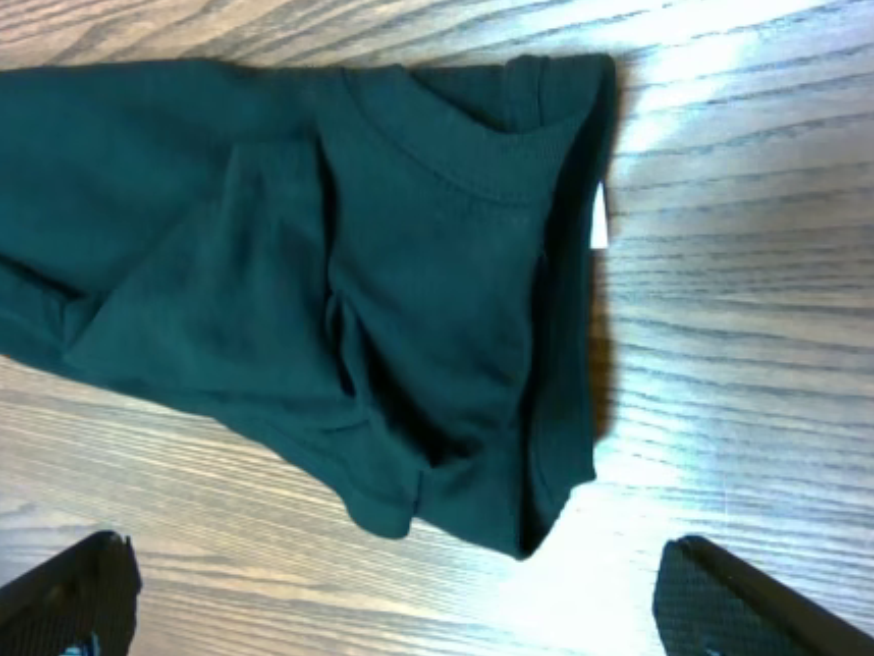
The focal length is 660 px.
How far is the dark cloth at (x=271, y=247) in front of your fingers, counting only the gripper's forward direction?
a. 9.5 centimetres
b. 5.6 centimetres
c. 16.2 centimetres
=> c.
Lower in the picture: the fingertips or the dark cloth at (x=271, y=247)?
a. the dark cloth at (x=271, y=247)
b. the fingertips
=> b.
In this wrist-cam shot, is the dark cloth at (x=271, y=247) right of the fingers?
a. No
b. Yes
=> a.
